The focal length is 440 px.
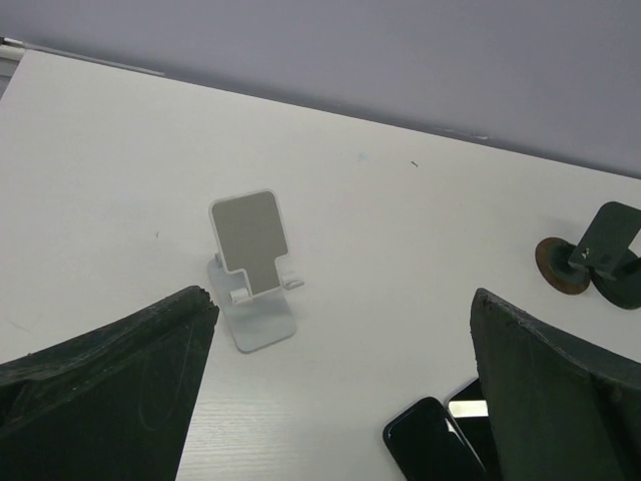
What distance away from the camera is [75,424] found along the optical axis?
0.080m

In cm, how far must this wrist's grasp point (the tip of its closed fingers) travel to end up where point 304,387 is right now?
32.6

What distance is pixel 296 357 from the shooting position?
0.459 metres

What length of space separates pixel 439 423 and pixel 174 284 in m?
0.317

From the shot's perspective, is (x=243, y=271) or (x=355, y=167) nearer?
(x=243, y=271)

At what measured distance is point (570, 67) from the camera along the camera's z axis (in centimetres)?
59.8

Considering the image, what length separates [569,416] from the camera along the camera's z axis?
0.074 meters

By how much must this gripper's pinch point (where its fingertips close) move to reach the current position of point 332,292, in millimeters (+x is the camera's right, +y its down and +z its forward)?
(8, 42, 359)

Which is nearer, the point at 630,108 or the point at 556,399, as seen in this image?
the point at 556,399

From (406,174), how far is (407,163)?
0.022 meters

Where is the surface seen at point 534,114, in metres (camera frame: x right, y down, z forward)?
(0.346, -0.203, 0.677)

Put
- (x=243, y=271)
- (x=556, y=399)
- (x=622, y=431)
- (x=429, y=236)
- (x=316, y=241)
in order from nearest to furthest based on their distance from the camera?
(x=622, y=431) < (x=556, y=399) < (x=243, y=271) < (x=316, y=241) < (x=429, y=236)

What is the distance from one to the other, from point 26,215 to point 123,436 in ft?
1.496

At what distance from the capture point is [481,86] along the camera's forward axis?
2.078 ft

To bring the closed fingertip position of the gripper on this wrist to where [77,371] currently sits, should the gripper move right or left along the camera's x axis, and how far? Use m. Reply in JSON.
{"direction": "left", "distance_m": 0.051}

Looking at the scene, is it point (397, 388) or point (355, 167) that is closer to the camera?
point (397, 388)

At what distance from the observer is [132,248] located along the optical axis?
476 millimetres

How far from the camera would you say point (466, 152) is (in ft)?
2.263

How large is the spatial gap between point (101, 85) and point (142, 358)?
0.572 meters

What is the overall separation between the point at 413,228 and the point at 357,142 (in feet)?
0.513

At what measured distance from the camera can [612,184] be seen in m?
0.755

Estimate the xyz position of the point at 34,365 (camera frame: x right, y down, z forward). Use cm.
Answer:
(-5.2, 2.3, 8.3)

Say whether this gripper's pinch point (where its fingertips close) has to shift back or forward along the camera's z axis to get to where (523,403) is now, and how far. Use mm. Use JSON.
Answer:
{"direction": "back", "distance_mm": 54}

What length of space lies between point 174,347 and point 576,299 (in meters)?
0.632

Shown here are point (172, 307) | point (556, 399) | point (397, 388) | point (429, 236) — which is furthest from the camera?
point (429, 236)

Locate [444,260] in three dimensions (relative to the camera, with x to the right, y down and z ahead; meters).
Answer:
(0.166, 0.026, 0.572)

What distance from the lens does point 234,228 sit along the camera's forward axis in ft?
1.301
